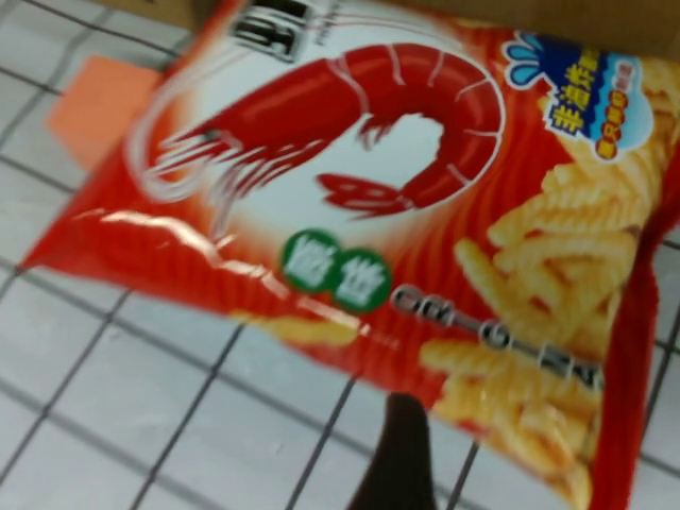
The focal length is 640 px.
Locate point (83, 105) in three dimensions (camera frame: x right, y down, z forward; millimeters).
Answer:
(-98, -63, 251)

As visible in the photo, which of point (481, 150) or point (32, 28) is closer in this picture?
point (481, 150)

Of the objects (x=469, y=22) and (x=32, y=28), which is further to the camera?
(x=32, y=28)

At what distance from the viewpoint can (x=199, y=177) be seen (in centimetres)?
20.4

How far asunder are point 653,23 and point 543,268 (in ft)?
0.34

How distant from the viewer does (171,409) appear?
23.7 centimetres

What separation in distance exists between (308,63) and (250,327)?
101 millimetres

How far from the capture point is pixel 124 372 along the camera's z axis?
243mm

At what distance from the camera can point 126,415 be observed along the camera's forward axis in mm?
237

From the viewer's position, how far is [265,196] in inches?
7.91

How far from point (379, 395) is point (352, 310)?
0.172ft

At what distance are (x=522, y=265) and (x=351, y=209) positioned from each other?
5.4 centimetres

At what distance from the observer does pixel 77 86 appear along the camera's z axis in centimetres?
25.4

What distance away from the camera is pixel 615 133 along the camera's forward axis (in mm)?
205

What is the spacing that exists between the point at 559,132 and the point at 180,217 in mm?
122

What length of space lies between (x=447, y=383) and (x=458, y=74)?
0.10m

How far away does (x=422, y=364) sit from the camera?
0.630 ft

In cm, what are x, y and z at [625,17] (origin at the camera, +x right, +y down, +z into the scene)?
(10.1, -8.9, 22.9)

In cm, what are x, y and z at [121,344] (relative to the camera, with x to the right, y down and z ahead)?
(-8.3, 2.9, 24.8)

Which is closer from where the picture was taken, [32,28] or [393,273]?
[393,273]

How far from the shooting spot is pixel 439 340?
191 millimetres

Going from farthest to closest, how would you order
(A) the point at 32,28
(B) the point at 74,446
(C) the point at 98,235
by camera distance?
1. (A) the point at 32,28
2. (B) the point at 74,446
3. (C) the point at 98,235

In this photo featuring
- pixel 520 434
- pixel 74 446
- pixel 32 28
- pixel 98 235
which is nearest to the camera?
pixel 520 434
